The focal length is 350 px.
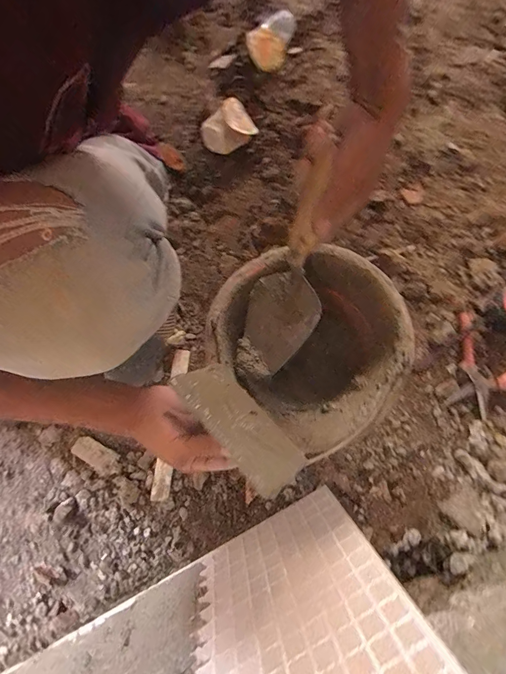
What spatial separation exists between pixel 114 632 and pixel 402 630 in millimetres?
387

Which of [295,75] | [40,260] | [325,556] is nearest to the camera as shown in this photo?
[40,260]

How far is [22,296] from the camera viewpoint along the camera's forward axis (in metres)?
0.171

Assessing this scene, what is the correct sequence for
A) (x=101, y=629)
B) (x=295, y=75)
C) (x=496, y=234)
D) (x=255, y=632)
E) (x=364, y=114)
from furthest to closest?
(x=295, y=75) → (x=496, y=234) → (x=101, y=629) → (x=255, y=632) → (x=364, y=114)

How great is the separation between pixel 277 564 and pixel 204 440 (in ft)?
0.781

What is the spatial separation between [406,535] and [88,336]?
559 millimetres

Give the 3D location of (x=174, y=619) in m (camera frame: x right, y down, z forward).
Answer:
(-0.099, 0.358, 0.448)

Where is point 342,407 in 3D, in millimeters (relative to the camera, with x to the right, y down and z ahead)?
(119, 93, 469)

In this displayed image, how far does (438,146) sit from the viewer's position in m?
0.661

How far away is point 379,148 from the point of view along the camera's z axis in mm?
321

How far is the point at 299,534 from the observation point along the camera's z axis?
0.486m

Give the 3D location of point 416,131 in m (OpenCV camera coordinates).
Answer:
(0.308, -0.387, 0.667)

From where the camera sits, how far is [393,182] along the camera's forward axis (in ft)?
2.139

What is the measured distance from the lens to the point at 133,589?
53.5 cm

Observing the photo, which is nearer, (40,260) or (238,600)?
(40,260)

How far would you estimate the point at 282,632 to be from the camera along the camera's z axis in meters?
0.359

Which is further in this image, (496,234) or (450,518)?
(496,234)

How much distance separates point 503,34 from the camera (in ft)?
2.249

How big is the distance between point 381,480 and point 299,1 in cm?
96.7

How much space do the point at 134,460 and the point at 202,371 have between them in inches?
11.04

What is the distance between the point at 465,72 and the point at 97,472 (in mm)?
986

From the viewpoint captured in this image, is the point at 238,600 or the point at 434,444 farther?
the point at 434,444

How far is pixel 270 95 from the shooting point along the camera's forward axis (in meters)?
0.688
